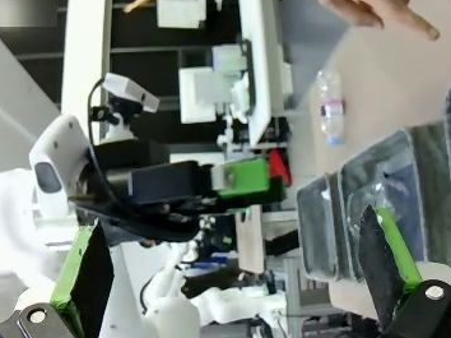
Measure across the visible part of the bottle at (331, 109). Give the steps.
Physical span ≈ 17.1 cm
Opposite edges: (329, 70), (334, 145)
Span in the image = √((334 - 329)² + (145 - 70)²) = 75 px
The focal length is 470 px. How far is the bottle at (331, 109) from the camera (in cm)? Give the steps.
Distance from the camera = focal length · physical span / span in the image = 470 · 17.1 / 75 = 107.2 cm
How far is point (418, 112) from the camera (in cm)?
67.9
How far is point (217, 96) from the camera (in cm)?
411.4
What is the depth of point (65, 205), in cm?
37.6
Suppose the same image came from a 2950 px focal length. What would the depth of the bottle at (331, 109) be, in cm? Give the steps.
Distance from the camera = focal length · physical span / span in the image = 2950 · 17.1 / 75 = 672.6 cm
